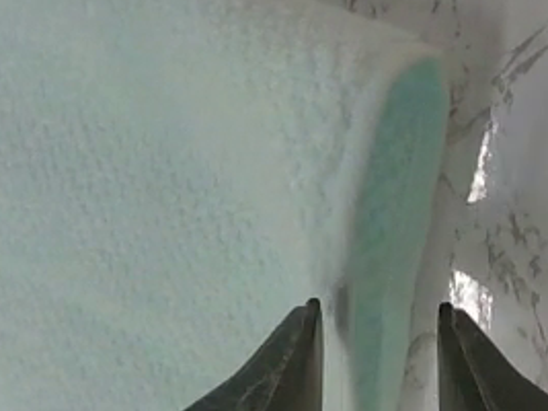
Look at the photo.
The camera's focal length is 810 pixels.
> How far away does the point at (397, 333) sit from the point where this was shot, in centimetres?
16.9 centimetres.
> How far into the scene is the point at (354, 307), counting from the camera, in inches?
6.5 inches.
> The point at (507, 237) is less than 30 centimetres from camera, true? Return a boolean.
True
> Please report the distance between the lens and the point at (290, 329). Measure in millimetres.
132 millimetres.
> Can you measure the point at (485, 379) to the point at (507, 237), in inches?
2.4 inches.
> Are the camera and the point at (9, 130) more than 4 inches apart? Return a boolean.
True
